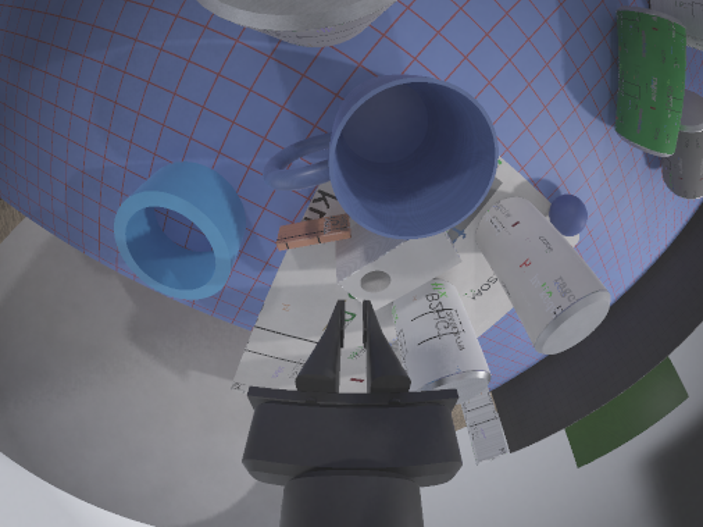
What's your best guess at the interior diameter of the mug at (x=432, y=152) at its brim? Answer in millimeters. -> 69
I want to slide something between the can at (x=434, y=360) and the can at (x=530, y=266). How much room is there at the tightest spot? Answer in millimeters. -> 47
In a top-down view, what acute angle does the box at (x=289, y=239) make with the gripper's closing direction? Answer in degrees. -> 10
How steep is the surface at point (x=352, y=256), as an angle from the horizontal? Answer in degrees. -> 90
